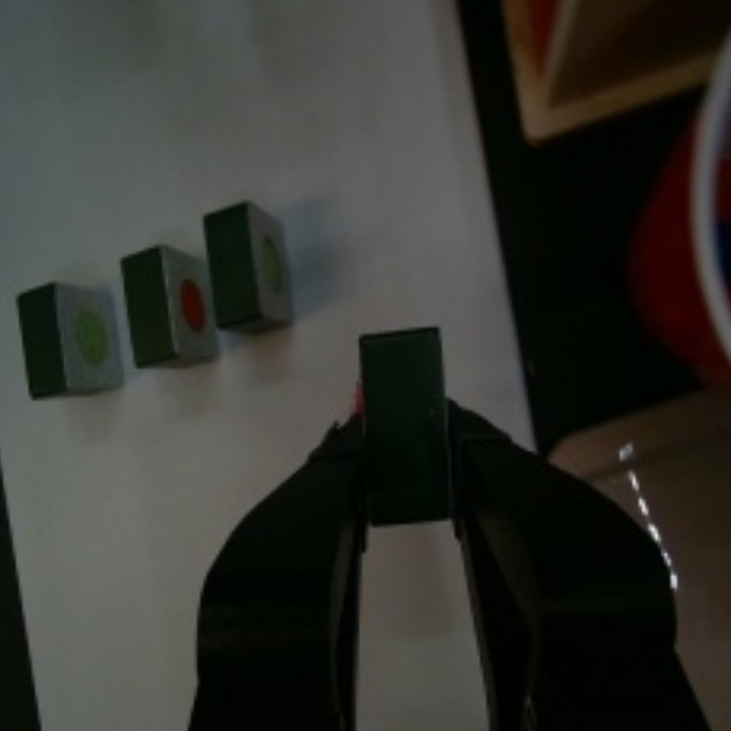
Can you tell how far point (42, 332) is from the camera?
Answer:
approx. 0.218 meters
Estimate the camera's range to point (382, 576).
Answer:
approx. 0.224 meters
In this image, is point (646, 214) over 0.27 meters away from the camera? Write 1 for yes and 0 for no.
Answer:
0
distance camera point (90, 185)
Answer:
approx. 0.252 meters
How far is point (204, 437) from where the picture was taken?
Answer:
approx. 0.241 meters
